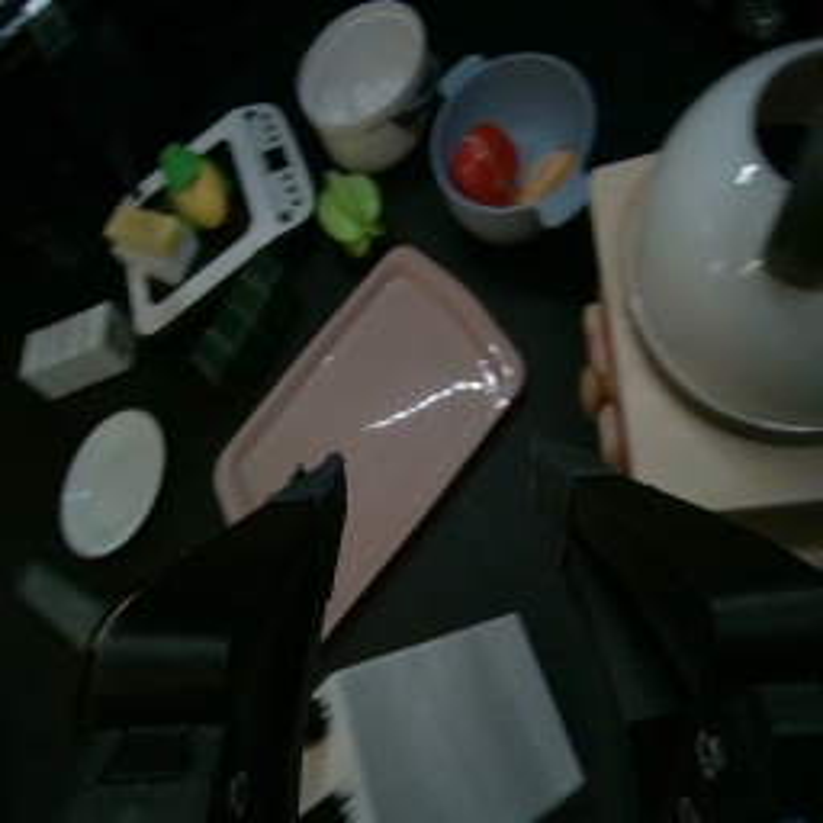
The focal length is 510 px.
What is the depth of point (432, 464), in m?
0.364
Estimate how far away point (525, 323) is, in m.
0.390
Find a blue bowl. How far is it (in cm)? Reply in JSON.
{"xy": [515, 104], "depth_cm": 43.1}
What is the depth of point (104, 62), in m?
0.546
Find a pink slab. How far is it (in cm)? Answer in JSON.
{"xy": [374, 403], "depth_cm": 39.6}
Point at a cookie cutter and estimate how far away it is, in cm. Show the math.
Pixel: (65, 348)
Edges: (21, 375), (131, 329)
Span in pixels = √((131 − 21)² + (375 − 329)²) = 119 px
Actual span ≈ 10.9 cm
Depth = focal length × actual span ÷ span in pixels = 510 × 10.9 ÷ 119 = 46.7 cm
